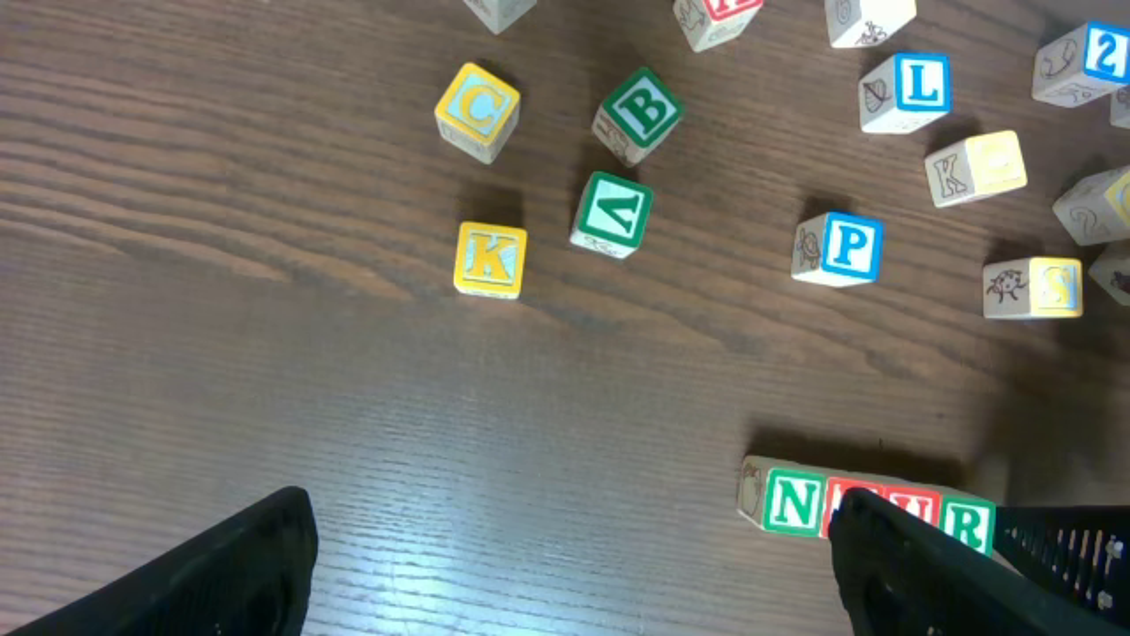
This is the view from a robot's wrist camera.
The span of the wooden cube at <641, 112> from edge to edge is 39 millimeters.
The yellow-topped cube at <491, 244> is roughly 30 millimeters across.
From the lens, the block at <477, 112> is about 261 millimeters away.
